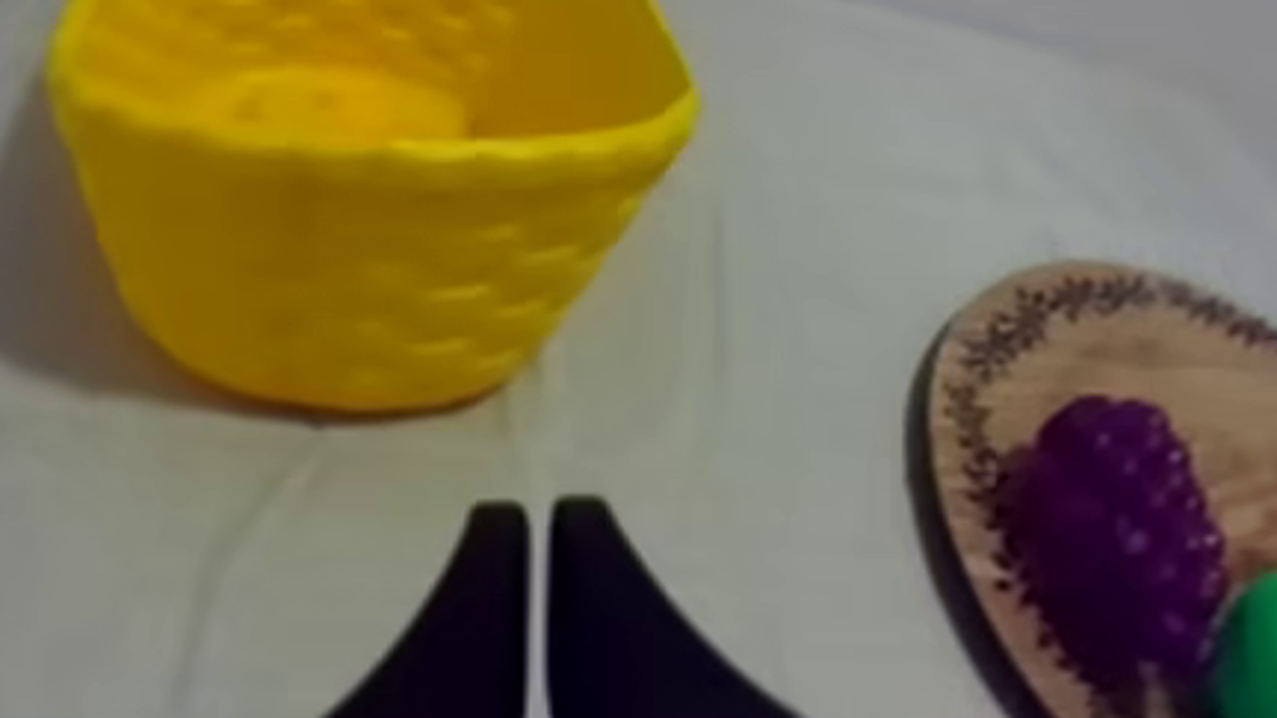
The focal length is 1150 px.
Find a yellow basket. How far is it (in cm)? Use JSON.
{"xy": [373, 93], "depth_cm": 50.4}
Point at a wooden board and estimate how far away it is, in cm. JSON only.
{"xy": [1086, 326], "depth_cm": 47.8}
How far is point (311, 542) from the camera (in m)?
0.34
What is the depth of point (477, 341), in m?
0.36
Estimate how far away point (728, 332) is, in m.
0.45
